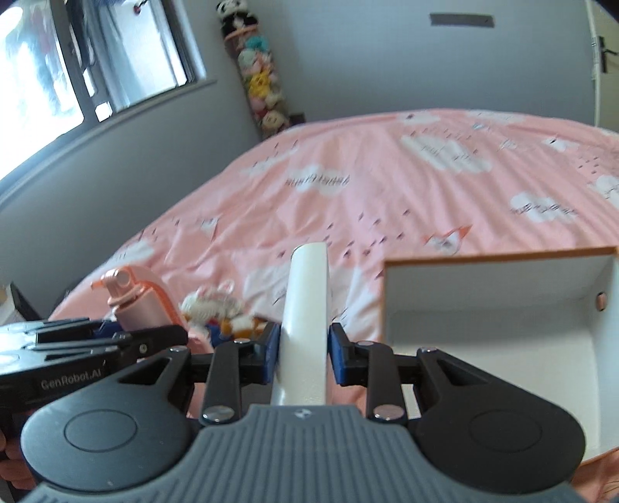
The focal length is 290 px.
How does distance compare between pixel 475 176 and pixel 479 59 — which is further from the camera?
pixel 479 59

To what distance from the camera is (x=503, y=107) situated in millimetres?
1371

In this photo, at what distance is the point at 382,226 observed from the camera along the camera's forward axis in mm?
495

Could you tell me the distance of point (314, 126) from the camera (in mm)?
1147

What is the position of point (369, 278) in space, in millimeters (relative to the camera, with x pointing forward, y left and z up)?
(403, -89, -25)

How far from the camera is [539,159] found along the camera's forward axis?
0.585 m

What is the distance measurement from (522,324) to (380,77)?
190.1 cm

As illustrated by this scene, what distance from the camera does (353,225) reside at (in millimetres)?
562

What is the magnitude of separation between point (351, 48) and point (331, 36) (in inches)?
6.41

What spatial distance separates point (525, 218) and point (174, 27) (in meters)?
2.190

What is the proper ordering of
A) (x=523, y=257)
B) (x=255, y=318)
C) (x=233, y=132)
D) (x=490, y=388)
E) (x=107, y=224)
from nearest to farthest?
(x=490, y=388) → (x=523, y=257) → (x=255, y=318) → (x=107, y=224) → (x=233, y=132)

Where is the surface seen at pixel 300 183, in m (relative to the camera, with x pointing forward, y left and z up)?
(0.710, 0.015, 0.194)

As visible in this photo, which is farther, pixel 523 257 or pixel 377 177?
pixel 377 177

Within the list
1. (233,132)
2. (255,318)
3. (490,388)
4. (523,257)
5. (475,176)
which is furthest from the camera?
(233,132)

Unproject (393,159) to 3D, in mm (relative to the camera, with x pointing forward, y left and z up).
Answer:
(647, -209, 242)

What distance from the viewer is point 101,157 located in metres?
1.119

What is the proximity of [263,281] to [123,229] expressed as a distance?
124.2cm

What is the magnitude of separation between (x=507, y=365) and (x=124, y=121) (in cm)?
173.7

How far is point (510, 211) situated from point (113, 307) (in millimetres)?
617

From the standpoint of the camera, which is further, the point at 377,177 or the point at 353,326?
the point at 377,177

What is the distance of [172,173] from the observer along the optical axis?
1.524 meters

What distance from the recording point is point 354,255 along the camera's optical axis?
1.512 ft

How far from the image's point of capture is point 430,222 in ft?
1.603
